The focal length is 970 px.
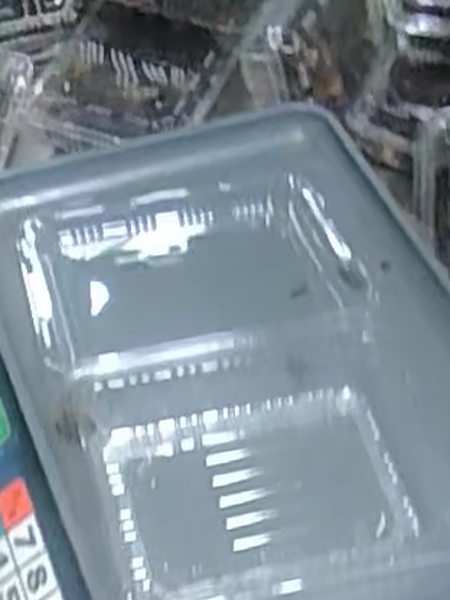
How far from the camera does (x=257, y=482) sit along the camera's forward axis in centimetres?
46.0

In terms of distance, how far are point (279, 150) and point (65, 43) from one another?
287 millimetres

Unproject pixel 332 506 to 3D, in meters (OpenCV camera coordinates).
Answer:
(0.051, 0.098, 0.450)

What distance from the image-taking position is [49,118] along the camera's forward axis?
29.41 inches

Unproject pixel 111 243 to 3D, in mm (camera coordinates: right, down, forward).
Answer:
(-65, -31, 560)

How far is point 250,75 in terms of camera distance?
715 millimetres

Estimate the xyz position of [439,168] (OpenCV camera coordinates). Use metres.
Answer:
(0.145, -0.088, 0.666)

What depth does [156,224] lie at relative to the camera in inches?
22.24

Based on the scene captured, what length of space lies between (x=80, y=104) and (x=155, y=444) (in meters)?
0.344

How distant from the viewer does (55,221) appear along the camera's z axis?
552 mm

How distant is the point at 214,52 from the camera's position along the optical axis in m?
0.773

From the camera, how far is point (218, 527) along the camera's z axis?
1.459 ft

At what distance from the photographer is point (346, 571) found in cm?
42.0

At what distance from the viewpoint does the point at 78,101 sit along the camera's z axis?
0.738 meters

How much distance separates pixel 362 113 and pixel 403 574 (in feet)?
1.369
